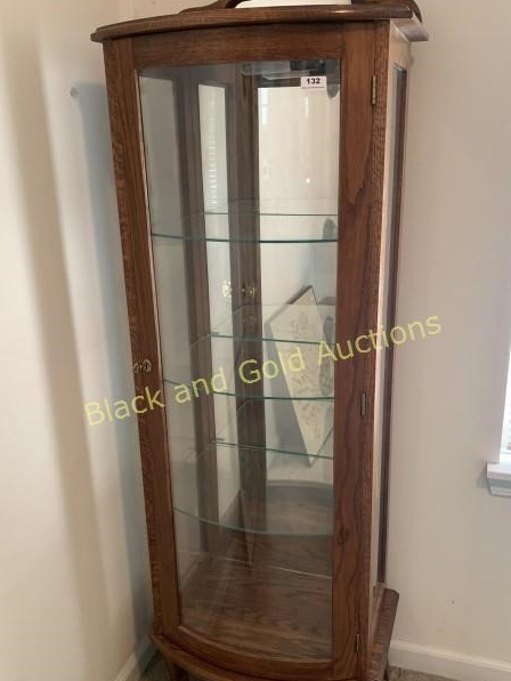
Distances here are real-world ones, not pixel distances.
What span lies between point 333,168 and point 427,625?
130 centimetres

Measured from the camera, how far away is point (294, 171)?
1.36m

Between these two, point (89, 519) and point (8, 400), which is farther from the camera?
point (89, 519)

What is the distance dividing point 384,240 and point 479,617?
3.69 ft

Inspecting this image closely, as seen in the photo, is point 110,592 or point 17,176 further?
point 110,592

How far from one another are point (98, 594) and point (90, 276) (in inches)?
31.5

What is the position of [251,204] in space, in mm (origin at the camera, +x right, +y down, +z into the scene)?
(-8, -293, 1428)

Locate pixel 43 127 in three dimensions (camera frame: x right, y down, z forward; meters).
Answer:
(-0.42, -0.43, 1.33)

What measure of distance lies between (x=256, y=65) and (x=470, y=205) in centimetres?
58

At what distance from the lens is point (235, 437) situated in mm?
1595

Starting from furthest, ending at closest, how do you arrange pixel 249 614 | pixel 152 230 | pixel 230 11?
pixel 249 614, pixel 152 230, pixel 230 11

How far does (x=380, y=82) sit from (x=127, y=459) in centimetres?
110

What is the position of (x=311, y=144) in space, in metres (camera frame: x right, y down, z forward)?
(0.11, -0.38, 1.30)

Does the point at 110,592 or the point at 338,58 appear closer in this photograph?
the point at 338,58

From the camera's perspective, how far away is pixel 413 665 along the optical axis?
1829 millimetres

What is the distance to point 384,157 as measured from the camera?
1.17 meters

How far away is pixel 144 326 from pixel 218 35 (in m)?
0.58

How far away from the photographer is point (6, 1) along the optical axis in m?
1.22

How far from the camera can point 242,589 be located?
166 cm

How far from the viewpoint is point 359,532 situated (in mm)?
1359

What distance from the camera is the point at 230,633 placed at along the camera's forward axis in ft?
5.17

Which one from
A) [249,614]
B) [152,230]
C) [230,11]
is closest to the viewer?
[230,11]

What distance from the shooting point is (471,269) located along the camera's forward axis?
4.98 feet
